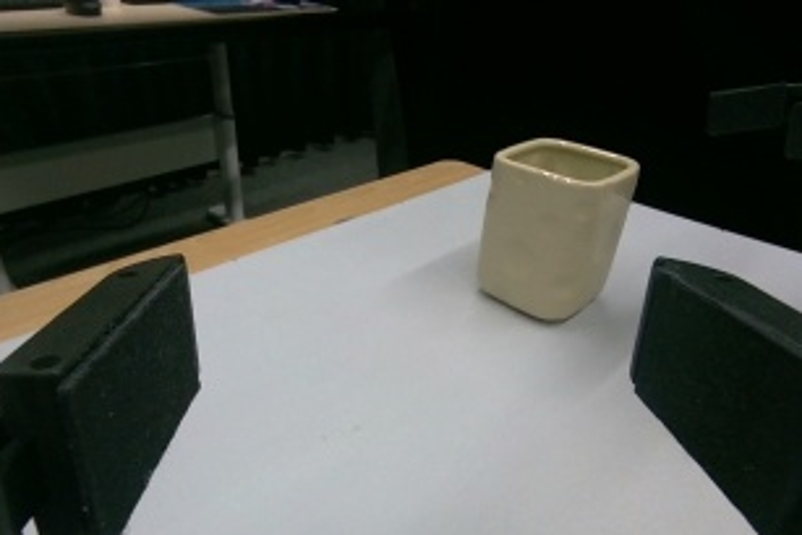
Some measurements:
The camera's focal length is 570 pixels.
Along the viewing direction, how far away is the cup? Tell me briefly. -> About 369mm from the camera.
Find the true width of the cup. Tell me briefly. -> Looks like 94mm.
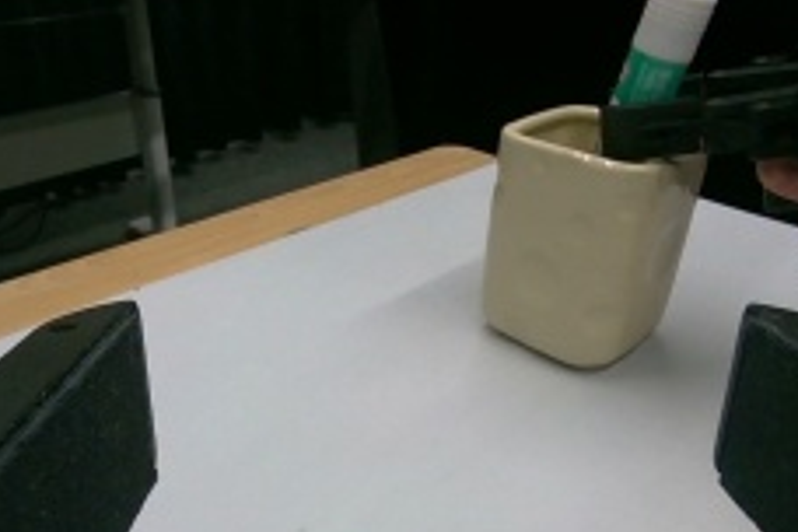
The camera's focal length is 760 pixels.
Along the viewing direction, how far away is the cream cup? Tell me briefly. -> About 341mm from the camera.
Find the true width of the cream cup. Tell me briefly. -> Looks like 93mm.
